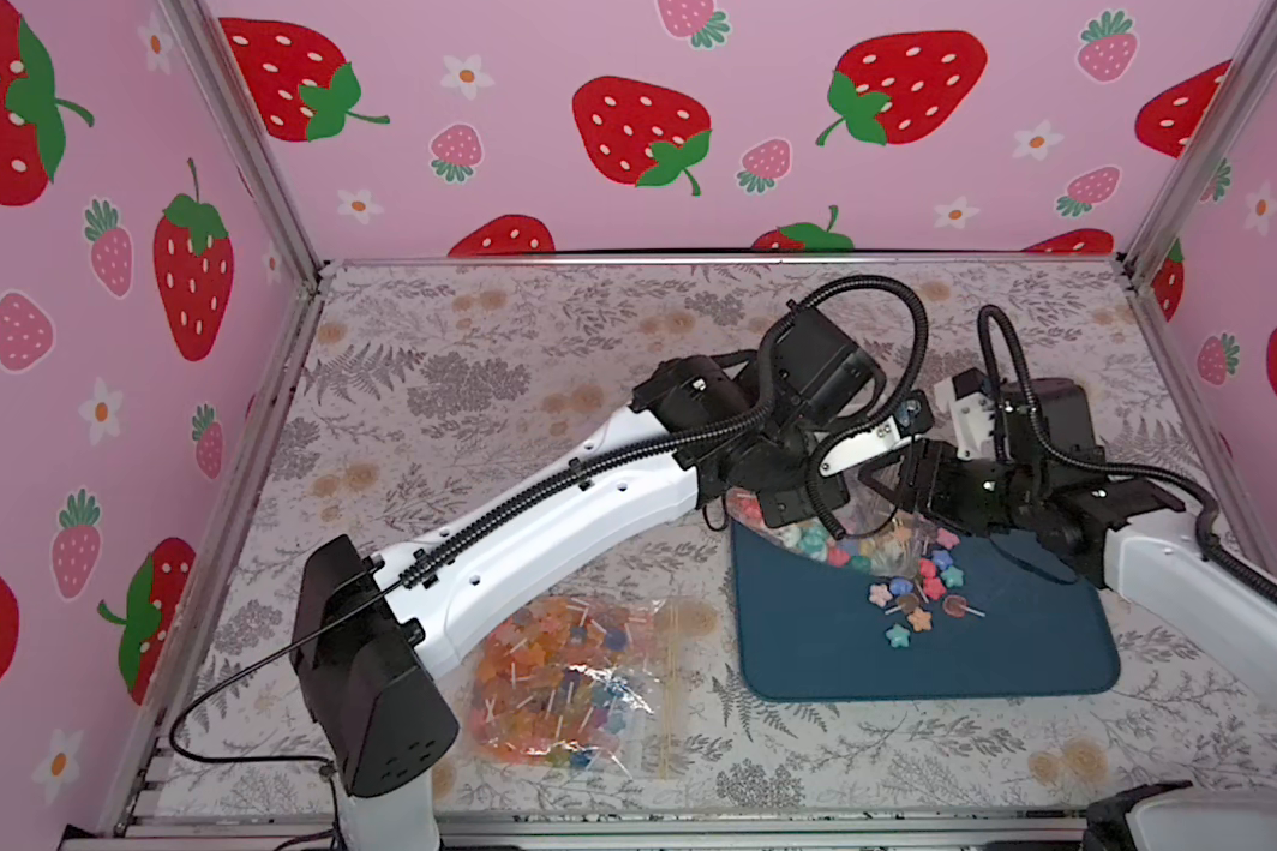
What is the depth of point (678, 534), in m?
0.975
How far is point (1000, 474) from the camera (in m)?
0.750
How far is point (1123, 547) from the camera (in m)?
0.597
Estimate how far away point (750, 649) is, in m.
0.888
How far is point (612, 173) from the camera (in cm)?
118.2
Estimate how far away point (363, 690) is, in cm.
42.7
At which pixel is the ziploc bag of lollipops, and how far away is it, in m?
(568, 681), 0.860 m
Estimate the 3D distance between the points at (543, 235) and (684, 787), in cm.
75.4
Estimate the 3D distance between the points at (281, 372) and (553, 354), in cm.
37.7
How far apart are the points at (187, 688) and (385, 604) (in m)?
0.602
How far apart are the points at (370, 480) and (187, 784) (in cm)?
34.2
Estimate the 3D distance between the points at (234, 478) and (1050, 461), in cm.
93.4
